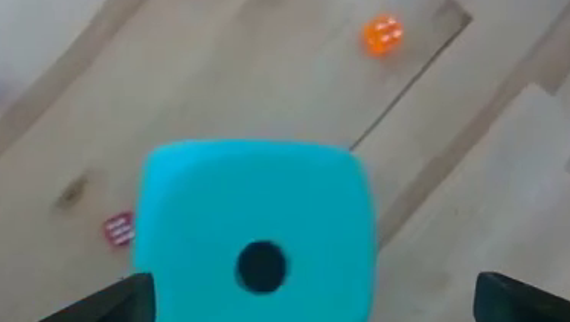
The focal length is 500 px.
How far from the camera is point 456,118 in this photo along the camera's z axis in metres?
0.253

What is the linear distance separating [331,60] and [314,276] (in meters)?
0.125

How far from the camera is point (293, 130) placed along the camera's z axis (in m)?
0.242

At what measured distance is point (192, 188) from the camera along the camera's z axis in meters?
0.156

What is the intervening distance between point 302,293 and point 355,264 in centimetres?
2.0

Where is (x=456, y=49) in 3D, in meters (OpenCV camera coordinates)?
(0.086, -0.056, 0.256)

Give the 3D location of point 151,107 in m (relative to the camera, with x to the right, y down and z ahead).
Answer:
(-0.063, -0.025, 0.235)

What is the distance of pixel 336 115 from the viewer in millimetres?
246

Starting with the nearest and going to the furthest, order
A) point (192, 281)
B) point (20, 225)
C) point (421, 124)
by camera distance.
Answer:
point (192, 281) < point (20, 225) < point (421, 124)

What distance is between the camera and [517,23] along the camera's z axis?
26.1 cm

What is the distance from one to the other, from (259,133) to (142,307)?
6.02 inches

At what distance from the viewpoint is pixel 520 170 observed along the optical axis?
0.255m

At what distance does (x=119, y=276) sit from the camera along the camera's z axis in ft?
0.743

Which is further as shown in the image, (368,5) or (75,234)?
(368,5)

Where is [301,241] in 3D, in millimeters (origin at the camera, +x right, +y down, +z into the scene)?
(5, 26, 158)

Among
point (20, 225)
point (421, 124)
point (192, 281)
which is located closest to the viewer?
point (192, 281)

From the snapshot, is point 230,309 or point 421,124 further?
point 421,124

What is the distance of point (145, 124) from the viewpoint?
0.768 ft

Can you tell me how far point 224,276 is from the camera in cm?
15.4

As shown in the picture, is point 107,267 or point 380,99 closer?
point 107,267

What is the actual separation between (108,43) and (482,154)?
191mm

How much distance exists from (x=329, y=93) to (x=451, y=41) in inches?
2.70

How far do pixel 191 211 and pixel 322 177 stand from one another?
1.73 inches
